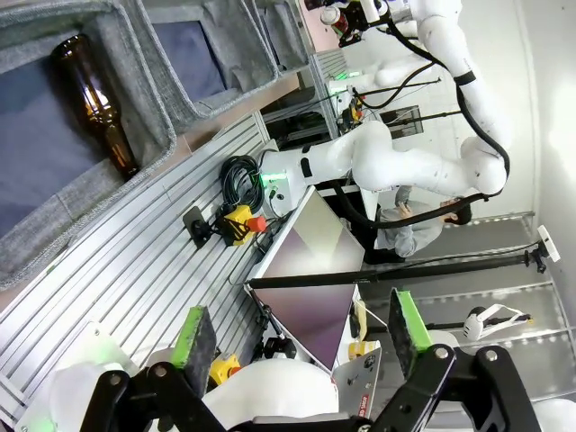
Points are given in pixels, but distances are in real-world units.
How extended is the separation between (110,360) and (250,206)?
55.5 centimetres

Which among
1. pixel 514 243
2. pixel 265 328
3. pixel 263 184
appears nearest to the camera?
pixel 265 328

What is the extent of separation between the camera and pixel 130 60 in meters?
0.33

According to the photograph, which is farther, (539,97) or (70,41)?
(539,97)

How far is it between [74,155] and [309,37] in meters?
1.62

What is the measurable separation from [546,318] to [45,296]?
335.2 centimetres

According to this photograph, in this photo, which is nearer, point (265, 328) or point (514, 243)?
point (265, 328)

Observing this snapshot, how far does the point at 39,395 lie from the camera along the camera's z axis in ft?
1.04

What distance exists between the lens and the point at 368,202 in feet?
7.25

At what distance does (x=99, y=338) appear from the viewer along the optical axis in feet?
1.45

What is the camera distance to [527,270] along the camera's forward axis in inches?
106.99

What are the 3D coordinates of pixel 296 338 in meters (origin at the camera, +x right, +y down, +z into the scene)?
(0.020, 0.316, 0.841)

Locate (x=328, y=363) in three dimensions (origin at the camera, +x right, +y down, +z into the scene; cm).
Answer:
(11.6, 42.0, 90.0)

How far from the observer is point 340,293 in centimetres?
106.4

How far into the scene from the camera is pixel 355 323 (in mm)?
1358

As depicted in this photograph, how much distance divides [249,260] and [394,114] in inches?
83.02

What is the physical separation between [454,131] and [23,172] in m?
3.69

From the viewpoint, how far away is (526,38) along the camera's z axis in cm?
228.5

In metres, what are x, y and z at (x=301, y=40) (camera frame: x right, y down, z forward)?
(0.038, -0.524, 0.849)

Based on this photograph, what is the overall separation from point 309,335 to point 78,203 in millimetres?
725

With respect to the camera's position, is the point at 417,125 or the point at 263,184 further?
the point at 417,125

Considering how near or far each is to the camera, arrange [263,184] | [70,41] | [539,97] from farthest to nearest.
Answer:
[539,97]
[263,184]
[70,41]

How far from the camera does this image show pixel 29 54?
0.818ft
